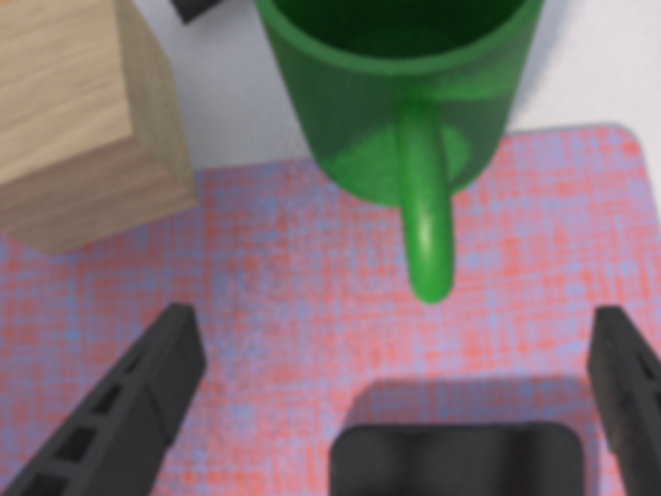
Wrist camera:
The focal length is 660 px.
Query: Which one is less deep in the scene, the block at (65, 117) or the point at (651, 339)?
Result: block at (65, 117)
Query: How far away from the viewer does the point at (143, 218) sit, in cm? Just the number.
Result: 20.3
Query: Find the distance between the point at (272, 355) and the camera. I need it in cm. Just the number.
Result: 19.3
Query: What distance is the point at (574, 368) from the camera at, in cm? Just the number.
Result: 18.1
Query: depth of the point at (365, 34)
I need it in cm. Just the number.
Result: 21.0
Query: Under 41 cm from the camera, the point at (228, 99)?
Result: yep
